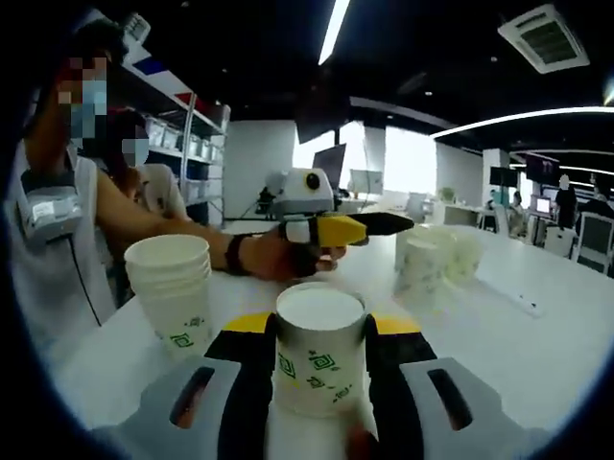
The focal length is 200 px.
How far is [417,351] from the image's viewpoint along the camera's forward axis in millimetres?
65

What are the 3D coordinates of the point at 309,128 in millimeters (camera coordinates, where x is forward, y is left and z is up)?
(1071, 51, 530)

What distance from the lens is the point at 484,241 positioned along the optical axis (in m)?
0.586

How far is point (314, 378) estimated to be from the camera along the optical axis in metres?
0.090

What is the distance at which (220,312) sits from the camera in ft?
0.679

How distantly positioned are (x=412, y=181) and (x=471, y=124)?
2.133 meters

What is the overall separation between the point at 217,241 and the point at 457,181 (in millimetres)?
5882

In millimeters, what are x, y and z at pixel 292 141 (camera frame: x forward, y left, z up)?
(4238, 581, 1792)

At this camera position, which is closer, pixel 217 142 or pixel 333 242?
pixel 333 242

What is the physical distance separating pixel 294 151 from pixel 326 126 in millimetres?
3602

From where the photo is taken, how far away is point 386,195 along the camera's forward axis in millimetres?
4338

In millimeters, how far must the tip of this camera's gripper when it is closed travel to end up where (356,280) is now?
207

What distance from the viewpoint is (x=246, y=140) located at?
4.129 meters

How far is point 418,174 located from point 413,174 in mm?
174

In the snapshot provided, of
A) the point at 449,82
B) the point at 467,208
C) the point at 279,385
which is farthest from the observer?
the point at 467,208

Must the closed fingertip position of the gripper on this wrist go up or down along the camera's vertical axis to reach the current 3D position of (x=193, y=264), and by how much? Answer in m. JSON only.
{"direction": "up", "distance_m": 0.027}

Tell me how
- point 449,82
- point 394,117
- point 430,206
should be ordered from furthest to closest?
point 394,117
point 430,206
point 449,82

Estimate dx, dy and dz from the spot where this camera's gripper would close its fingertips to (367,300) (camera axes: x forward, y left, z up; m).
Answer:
(0.131, -0.056, -0.052)

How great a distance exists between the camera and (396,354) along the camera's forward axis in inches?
2.64

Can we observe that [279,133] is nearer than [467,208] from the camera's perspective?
No

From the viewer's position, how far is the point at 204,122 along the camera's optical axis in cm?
228.3

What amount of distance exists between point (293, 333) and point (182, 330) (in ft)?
0.292

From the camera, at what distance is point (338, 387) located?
0.299 ft

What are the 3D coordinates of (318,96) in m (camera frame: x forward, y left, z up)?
(0.879, -0.003, 0.630)

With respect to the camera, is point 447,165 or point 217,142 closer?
point 217,142

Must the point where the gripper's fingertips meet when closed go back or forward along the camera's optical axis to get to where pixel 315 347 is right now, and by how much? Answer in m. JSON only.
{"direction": "back", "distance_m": 0.039}

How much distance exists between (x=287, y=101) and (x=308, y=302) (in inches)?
176.25
